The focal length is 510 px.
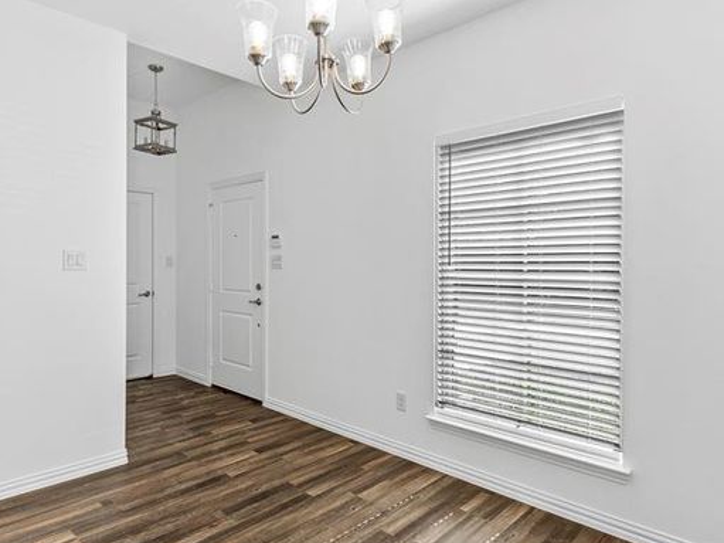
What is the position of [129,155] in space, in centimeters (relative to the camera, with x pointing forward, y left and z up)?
(551, 252, 127)

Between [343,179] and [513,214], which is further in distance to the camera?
[343,179]

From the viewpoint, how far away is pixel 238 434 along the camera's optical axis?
3.90 m

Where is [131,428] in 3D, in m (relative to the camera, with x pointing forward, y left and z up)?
(4.05, 1.81, -1.23)

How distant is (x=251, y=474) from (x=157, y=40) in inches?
115

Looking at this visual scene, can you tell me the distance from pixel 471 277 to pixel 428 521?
138 centimetres

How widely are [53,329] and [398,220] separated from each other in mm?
2263

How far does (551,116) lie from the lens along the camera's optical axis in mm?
2685

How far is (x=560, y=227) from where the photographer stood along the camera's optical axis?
8.88ft

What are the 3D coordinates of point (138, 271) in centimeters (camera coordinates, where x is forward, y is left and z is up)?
(567, 248, 1)

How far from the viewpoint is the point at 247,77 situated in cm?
408

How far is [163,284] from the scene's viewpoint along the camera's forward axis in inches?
231

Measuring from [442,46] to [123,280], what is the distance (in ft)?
8.47

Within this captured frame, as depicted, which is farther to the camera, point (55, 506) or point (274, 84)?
point (274, 84)

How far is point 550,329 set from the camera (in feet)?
9.09

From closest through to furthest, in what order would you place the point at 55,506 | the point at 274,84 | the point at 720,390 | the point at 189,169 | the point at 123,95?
the point at 720,390 → the point at 55,506 → the point at 123,95 → the point at 274,84 → the point at 189,169

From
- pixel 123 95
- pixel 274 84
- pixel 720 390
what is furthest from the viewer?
pixel 274 84

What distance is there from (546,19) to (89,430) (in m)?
3.66

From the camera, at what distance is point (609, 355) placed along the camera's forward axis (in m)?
2.56

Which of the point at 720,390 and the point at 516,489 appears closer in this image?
the point at 720,390

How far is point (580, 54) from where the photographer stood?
260 centimetres

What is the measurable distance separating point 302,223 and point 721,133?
2866 millimetres

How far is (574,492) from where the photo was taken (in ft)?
8.76
